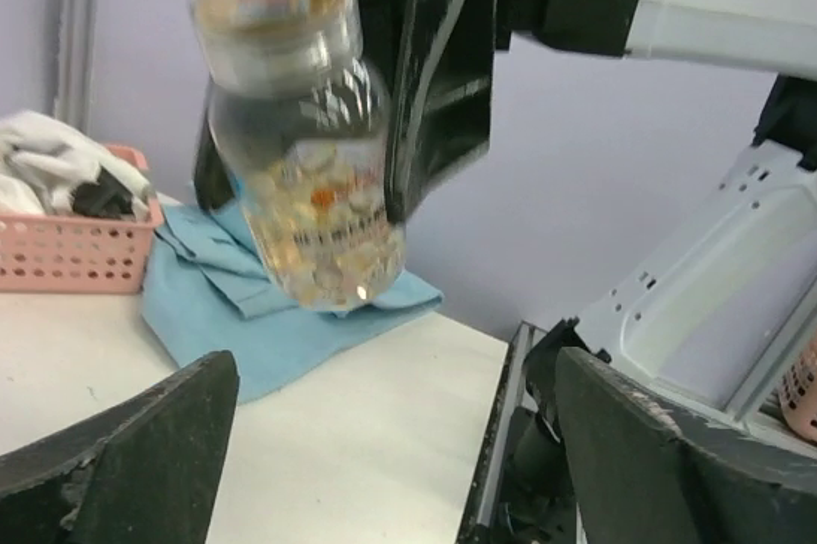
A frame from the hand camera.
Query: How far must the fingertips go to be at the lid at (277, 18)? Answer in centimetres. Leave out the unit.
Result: 8.5
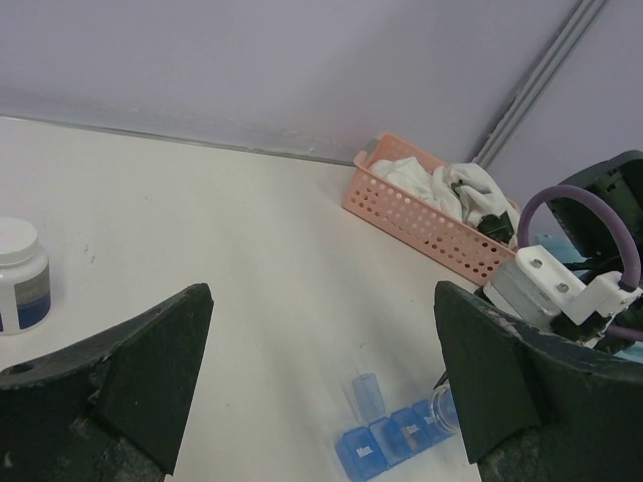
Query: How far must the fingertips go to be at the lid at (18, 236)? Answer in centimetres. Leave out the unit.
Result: 25.8
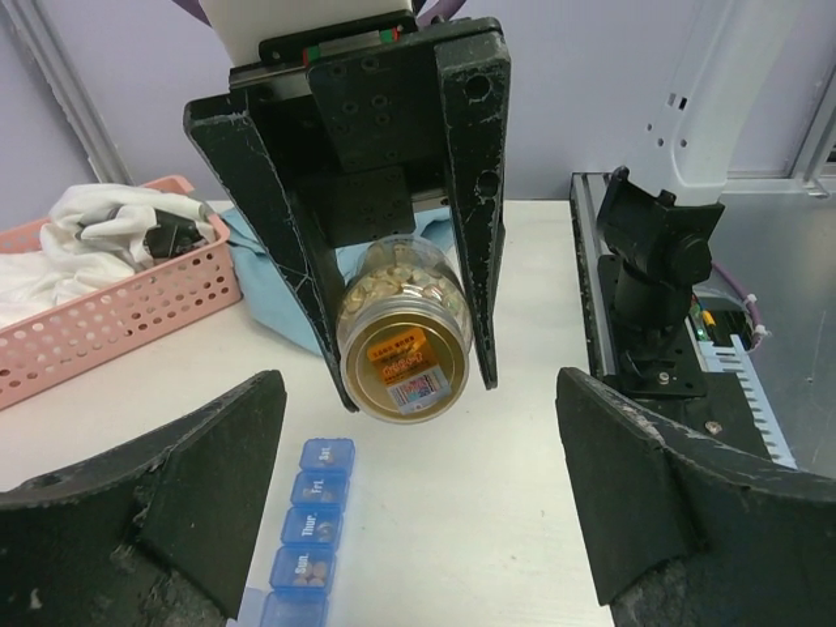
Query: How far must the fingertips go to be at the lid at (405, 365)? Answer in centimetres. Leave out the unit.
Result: 0.7
